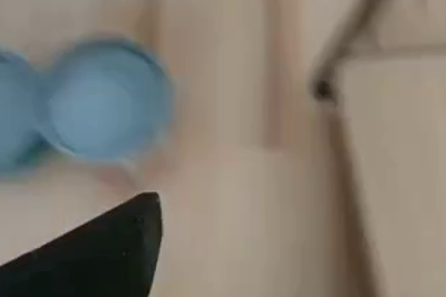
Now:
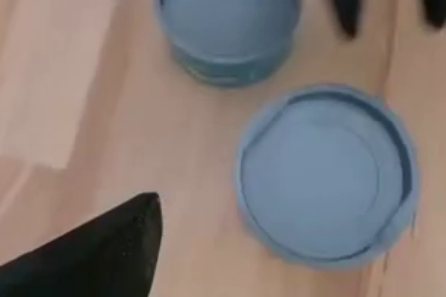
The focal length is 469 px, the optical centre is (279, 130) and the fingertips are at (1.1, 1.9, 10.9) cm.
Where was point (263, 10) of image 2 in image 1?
[17, 109]
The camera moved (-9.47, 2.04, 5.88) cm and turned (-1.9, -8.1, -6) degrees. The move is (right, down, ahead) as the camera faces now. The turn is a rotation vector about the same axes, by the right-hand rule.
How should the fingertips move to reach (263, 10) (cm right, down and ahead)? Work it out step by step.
In image 1: (17, 109)
Lens distortion: small
With the camera's turn undone = (17, 109) rotated by (1.9, 8.1, 6) degrees = (102, 73)
Shift in x = 102 - 263 = -161 px
Pixels from centre = 102 - 279 = -177 px
Depth = (focal length · move right - pixels from centre · move ahead) / shift = (469 · (-9.47) - (-177) · 5.88) / (-161) = (-4441.43 - (-1040.76)) / (-161) = -3400.67 / (-161) = 21.1 cm
Right of the camera = (x - centre x) · depth / focal length = (263 - 279) · 21.1 / 469 = -0.7 cm
Down from the camera = (y - centre y) · depth / focal length = (10 - 130) · 21.1 / 469 = -5.4 cm
Offset = (right, down, depth) - fingertips = (-0.7, -5.4, 21.1) - (1.1, 1.9, 10.9) = (-1.8, -7.3, 10.2) cm
Between the fingers? no
